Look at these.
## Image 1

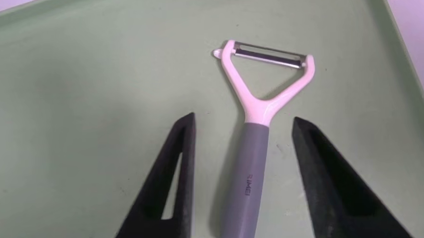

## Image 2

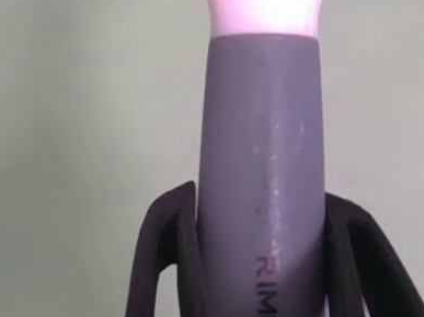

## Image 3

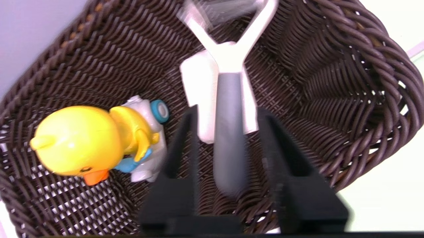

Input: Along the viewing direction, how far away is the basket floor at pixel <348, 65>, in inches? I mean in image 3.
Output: 5.1
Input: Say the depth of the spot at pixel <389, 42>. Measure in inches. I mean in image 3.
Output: 4.2
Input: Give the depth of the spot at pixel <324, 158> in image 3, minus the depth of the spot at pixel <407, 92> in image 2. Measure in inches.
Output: -4.5
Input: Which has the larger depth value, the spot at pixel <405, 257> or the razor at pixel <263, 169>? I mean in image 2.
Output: spot at pixel <405, 257>
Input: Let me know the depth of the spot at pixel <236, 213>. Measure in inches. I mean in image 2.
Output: 4.4
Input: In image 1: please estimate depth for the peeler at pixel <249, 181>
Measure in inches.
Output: 7.7
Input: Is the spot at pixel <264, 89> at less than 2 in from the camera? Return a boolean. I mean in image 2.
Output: False
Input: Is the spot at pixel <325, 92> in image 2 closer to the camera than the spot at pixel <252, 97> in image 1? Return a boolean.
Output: False
